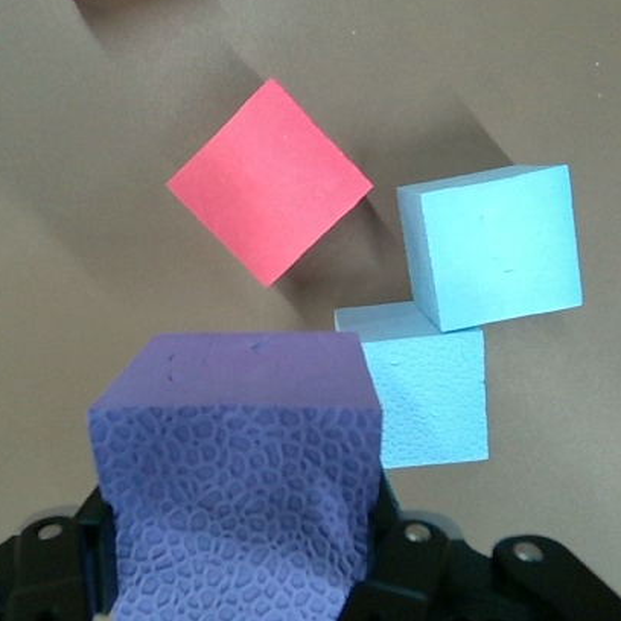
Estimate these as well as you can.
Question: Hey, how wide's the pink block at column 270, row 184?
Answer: approximately 59 mm

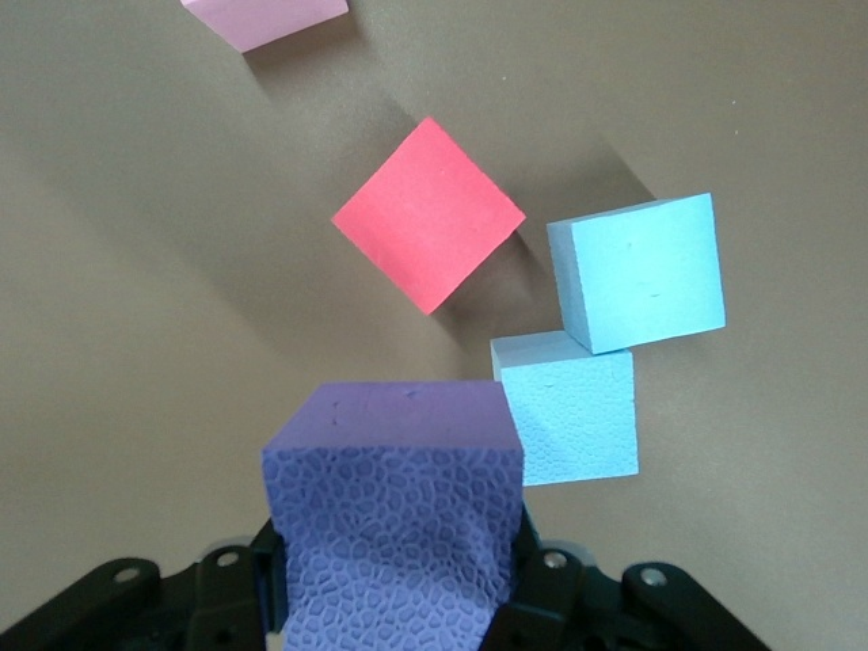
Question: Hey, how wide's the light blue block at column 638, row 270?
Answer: approximately 76 mm

